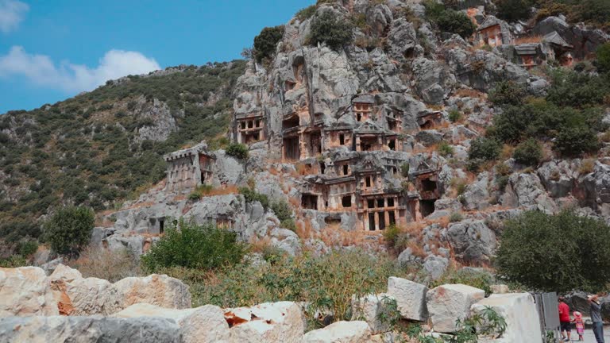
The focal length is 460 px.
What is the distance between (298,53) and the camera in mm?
50062

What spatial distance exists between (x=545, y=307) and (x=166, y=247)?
2009cm

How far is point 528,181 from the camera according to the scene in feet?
113

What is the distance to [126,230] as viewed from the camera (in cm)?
3425

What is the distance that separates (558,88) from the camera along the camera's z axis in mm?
43719

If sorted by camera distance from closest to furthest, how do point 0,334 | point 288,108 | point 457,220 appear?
1. point 0,334
2. point 457,220
3. point 288,108

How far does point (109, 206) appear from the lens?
198 ft

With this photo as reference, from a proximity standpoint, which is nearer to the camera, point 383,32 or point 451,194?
point 451,194

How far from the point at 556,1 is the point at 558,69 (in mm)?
14528

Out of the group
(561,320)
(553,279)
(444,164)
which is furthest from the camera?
(444,164)

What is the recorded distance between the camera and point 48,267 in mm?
30250

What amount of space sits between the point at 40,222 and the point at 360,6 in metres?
49.3

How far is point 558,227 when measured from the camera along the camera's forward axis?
20.9 meters

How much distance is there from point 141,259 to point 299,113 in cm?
2565

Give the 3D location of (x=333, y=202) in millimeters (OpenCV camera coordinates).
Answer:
(2678, 2899, 42719)

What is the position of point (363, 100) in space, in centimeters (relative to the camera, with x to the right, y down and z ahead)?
(605, -737, 4791)

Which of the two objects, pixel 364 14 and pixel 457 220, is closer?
pixel 457 220

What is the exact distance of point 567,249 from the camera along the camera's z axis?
1931 cm

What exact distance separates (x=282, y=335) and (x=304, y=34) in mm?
50632

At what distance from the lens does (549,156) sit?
36.6 m

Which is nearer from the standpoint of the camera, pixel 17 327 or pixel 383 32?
pixel 17 327

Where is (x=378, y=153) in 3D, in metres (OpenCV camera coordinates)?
(6.86, -1.67, 43.16)

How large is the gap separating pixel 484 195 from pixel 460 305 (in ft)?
99.7
